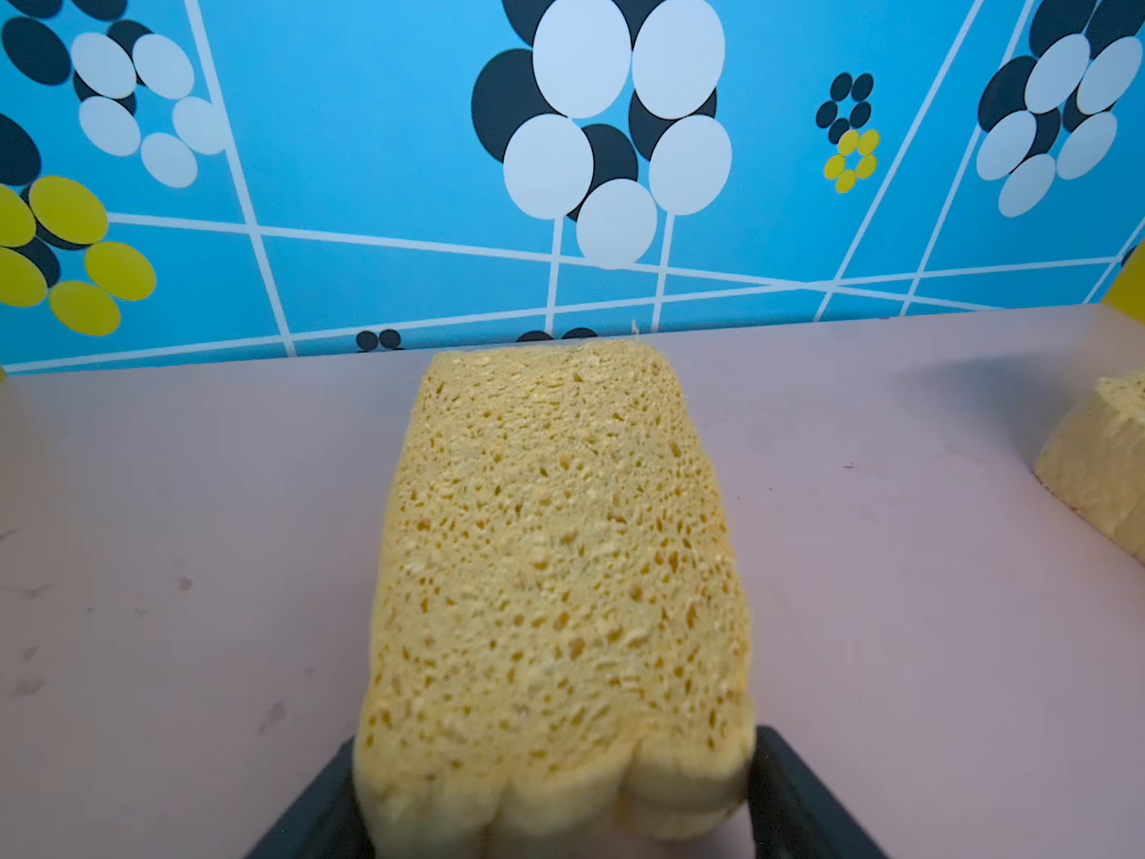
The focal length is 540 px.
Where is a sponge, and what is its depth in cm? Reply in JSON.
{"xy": [557, 708], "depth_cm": 7.8}
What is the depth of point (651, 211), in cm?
37.9
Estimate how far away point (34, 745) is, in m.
0.109
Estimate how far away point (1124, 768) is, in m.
0.117
